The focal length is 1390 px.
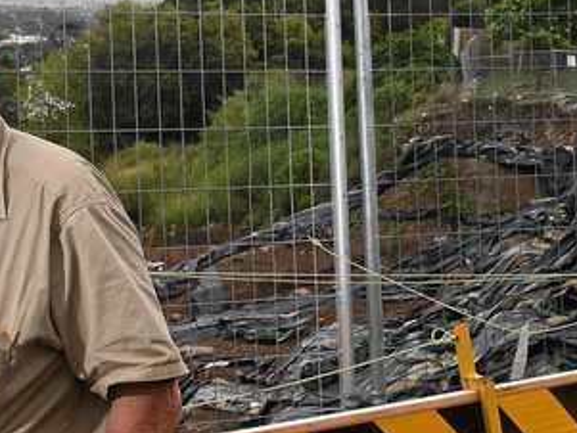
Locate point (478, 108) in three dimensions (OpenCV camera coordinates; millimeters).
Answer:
(698, -399, 5126)

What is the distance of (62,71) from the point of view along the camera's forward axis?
4459 mm

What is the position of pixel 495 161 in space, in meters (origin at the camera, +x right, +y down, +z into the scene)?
(0.77, -0.20, 5.20)

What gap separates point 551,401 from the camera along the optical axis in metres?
4.36

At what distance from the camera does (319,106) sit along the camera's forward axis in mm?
4884

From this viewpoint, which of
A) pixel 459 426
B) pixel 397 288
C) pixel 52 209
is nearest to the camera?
pixel 52 209

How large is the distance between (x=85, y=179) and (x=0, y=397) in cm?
41

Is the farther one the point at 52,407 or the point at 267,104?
the point at 267,104

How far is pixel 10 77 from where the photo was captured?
4403 mm

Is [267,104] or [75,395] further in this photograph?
[267,104]

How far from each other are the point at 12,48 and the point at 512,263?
2083 millimetres

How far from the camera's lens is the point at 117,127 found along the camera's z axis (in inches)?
178

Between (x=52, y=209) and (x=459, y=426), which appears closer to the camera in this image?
(x=52, y=209)

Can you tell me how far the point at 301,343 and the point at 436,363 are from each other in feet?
2.17

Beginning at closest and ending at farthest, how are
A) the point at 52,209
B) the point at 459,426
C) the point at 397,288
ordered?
the point at 52,209, the point at 459,426, the point at 397,288

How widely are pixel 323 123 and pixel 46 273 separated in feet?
8.41

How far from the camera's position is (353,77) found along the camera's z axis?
500cm

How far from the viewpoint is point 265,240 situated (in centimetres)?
483

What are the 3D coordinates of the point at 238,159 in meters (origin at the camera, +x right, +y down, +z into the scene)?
(-0.17, -0.19, 4.72)

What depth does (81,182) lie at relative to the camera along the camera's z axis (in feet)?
8.13

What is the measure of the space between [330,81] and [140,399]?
248 cm

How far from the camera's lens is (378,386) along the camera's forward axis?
498cm

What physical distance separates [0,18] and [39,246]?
82.4 inches
